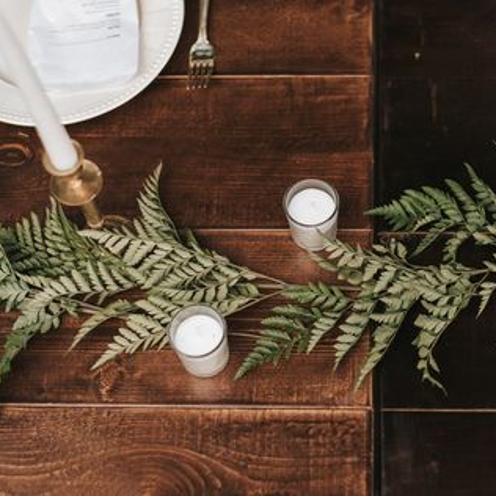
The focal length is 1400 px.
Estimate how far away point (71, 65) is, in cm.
143.2
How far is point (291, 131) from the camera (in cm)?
140.4
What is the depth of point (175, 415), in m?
1.255
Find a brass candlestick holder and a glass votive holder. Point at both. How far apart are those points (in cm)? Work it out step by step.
Brass candlestick holder: at (77, 186), depth ≈ 127.3 cm
Glass votive holder: at (313, 212), depth ≈ 132.3 cm
Gap across the image ≈ 21.6 cm
Depth gap = 132.3 − 127.3 = 5.0 cm
Total distance = √(gap across the image² + depth gap²) = √(21.6² + 5.0²) = 22.2 cm
